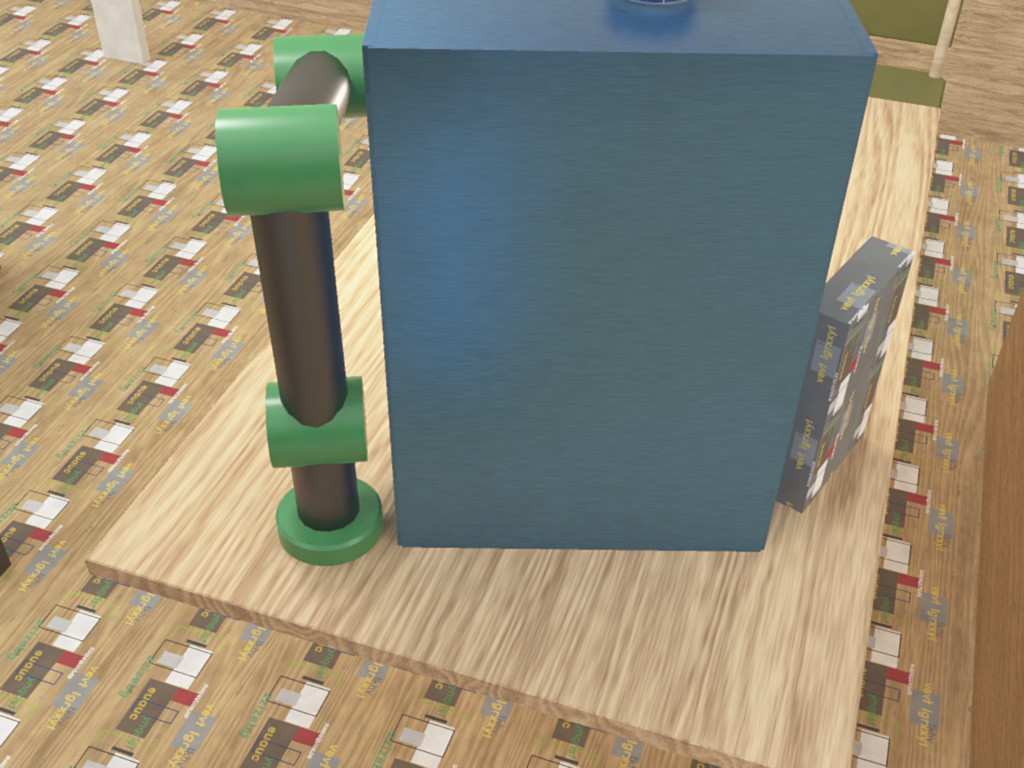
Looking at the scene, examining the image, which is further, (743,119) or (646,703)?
(646,703)

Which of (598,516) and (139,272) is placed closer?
(598,516)

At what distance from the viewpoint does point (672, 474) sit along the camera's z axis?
1.331 m

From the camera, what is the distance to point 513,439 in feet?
4.253

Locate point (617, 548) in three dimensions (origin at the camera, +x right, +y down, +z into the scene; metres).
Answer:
(0.129, 0.201, 1.412)

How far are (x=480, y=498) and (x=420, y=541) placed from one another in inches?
4.14

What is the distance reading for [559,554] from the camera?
1.408 m

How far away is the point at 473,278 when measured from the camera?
3.793ft

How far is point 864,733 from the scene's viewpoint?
198.3cm

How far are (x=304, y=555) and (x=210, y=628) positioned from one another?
33.60 inches

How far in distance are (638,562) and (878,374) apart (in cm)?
40.7

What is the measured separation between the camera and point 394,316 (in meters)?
1.187

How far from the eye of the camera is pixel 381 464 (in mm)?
1523

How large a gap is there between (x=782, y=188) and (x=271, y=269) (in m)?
0.494

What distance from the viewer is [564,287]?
3.814 ft

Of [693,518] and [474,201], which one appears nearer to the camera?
[474,201]

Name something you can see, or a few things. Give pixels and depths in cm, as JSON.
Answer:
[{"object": "box", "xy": [843, 366], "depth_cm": 132.5}]

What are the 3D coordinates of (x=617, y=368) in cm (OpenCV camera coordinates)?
(11.2, -1.6, 123.0)
